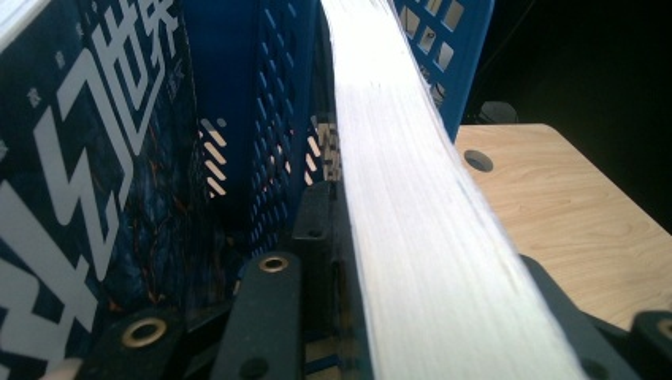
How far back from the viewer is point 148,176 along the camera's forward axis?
0.392 ft

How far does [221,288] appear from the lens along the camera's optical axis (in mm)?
273

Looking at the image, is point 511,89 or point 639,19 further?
point 511,89

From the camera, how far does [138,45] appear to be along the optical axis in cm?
11.5

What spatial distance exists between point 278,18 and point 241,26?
0.049 meters

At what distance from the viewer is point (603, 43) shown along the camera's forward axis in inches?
51.10

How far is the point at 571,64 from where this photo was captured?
55.52 inches

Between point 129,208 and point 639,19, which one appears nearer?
point 129,208

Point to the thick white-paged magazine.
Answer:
(411, 206)

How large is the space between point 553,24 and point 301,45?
5.499 feet

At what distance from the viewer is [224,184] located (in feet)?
0.955

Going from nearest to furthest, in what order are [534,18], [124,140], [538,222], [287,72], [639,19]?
1. [124,140]
2. [287,72]
3. [538,222]
4. [639,19]
5. [534,18]

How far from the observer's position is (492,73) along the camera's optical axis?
5.027 ft

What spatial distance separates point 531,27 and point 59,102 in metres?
1.694

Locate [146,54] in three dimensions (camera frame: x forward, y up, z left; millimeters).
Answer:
(123, 49, 68)

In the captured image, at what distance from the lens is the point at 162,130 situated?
0.461 feet

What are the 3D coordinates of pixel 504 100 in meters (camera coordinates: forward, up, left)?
(1.686, 0.442, -0.826)

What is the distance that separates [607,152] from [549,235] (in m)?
1.150
